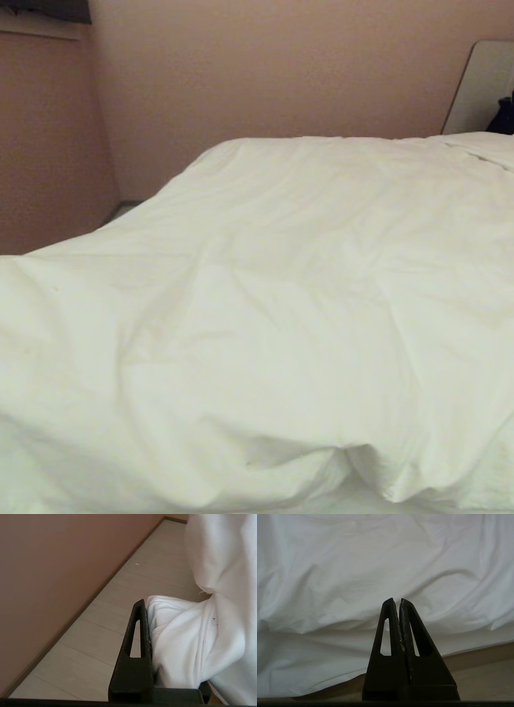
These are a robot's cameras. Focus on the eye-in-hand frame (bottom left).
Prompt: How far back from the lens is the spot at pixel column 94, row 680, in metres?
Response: 0.824m

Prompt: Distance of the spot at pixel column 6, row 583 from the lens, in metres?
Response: 0.580m

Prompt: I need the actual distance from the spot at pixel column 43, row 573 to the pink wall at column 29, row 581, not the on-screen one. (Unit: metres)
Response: 0.068m

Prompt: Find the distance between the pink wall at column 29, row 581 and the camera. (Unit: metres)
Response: 0.659m

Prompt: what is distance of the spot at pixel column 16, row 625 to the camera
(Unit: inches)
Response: 26.6in

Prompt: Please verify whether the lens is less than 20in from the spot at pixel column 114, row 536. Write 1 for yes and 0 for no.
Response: 0

